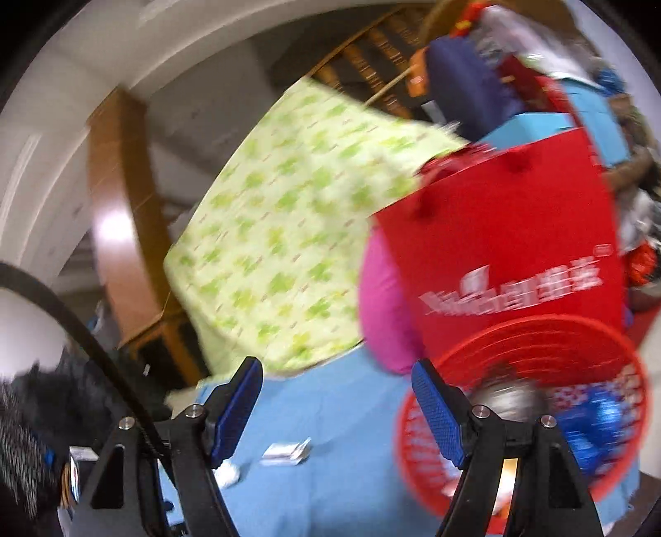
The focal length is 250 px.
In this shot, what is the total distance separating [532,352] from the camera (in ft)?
0.755

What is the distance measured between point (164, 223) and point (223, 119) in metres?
2.052

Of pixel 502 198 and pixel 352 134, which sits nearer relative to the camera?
pixel 502 198

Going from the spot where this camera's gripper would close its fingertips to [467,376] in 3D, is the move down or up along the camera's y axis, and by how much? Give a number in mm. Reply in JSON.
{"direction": "down", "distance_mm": 65}

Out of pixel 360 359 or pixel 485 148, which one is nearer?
pixel 485 148

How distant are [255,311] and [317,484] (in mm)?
915

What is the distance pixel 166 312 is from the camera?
1.057 m

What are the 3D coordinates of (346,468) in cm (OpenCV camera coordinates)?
(1.9, 27.1, 31.8)

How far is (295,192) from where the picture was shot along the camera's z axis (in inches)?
44.52

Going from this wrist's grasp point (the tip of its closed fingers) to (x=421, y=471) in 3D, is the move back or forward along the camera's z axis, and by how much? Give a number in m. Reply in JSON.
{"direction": "forward", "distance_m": 0.020}

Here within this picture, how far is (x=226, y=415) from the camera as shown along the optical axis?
2.90 inches

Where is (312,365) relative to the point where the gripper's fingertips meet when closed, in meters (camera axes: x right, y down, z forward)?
(-0.081, 0.242, 0.788)

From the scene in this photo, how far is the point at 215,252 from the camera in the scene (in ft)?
3.860

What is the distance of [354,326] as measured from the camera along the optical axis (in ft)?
3.249

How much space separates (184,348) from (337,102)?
1.403 metres

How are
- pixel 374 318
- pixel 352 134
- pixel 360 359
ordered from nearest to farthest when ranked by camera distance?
1. pixel 374 318
2. pixel 360 359
3. pixel 352 134

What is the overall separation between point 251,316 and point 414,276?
0.917 m

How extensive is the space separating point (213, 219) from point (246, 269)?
13.58 inches

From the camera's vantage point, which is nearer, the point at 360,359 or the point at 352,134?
the point at 360,359

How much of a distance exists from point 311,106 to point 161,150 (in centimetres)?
234.9

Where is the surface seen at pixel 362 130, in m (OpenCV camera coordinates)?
(0.103, -0.596, 0.806)

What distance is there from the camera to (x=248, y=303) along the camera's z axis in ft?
3.750

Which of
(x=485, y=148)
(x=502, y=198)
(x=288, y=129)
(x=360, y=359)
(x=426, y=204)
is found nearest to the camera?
(x=502, y=198)

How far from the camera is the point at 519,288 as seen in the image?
23.3cm

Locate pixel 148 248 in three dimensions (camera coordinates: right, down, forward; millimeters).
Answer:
(-994, -224, 1078)

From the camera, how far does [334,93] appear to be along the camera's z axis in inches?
38.51

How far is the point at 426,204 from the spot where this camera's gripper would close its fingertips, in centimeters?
22.5
